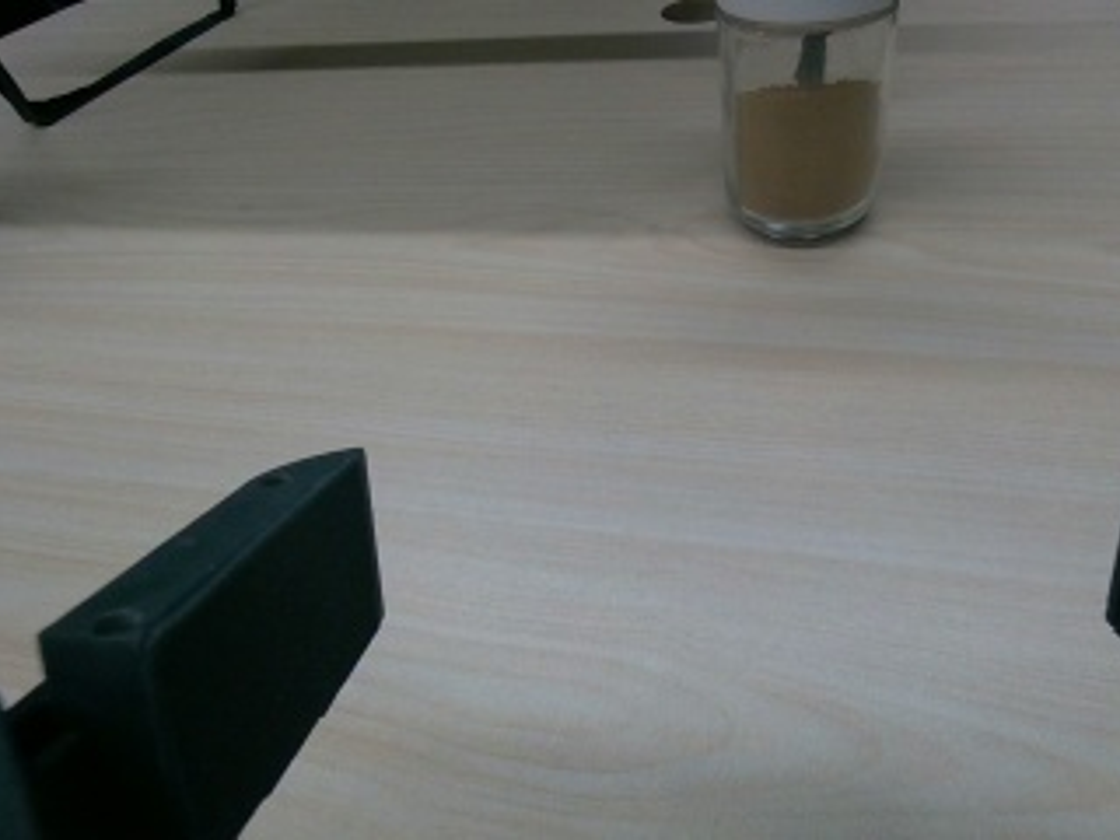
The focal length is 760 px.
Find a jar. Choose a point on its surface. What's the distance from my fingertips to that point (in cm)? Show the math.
Where the fingertips would meet: pixel (730, 478), depth ~ 11.2 cm
Jar: pixel (803, 47), depth ~ 22.6 cm
Forward = object depth - fingertip depth = 22.6 - 11.2 = 11.4 cm
Right of the fingertips ~ 3.1 cm
Down from the fingertips ~ -12.1 cm
Straight-line distance = sqrt(forward**2 + right**2 + down**2) = sqrt(11.4**2 + 3.1**2 + (-12.1)**2) = 16.9 cm
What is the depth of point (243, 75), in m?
0.457
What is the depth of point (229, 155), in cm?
37.4
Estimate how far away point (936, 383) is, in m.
0.218
